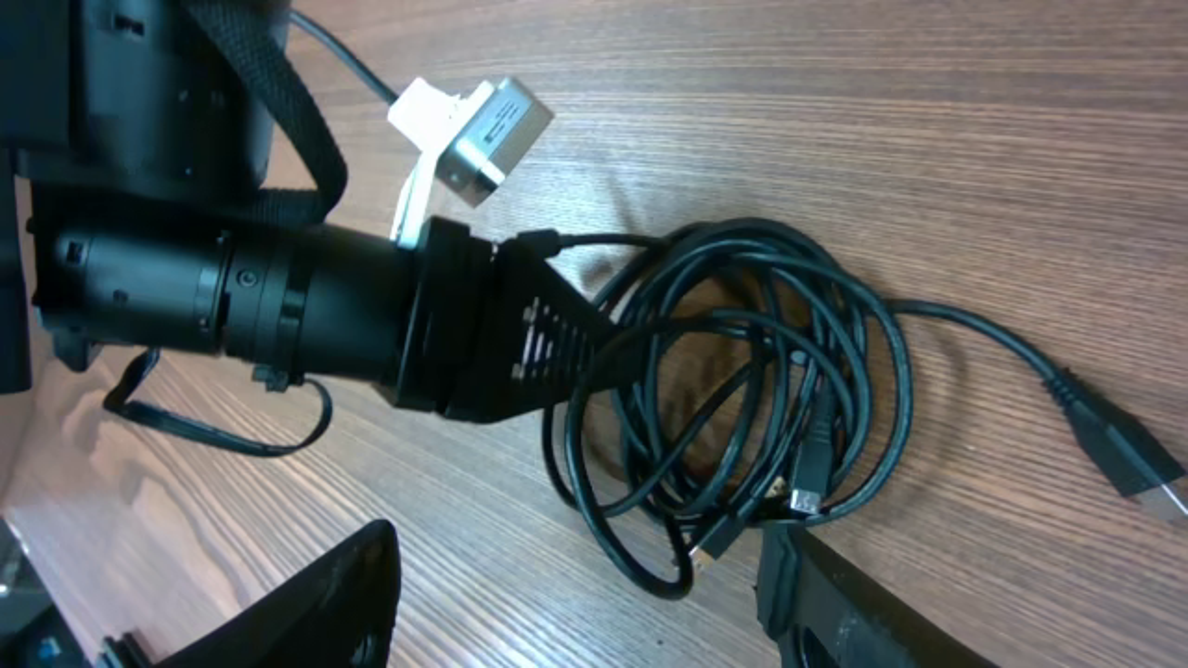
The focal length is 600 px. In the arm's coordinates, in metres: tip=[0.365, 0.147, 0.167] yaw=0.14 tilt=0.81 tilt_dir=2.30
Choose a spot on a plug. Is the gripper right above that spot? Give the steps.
Plug: at (1120, 444)
Going straight down, the gripper lands at: (794, 505)
Error right in the picture ≈ 0.098 m
Error up in the picture ≈ 0.022 m
Picture right, in the arm's axes = (cos(yaw), sin(yaw)) = (cos(0.14), sin(0.14)) = (0.990, 0.140)
Picture up, in the arm's axes = (-sin(yaw), cos(yaw)) = (-0.140, 0.990)
Move = error right * picture right + error up * picture up = 0.098 * (0.990, 0.140) + 0.022 * (-0.140, 0.990) = (0.094, 0.035) m
New position = tip + move = (0.365, 0.147) + (0.094, 0.035) = (0.459, 0.182) m
Length of the move = sqrt(0.094^2 + 0.035^2) = 0.100 m
Lined up (within 0.02 m)? 0.100 >= 0.02, so no
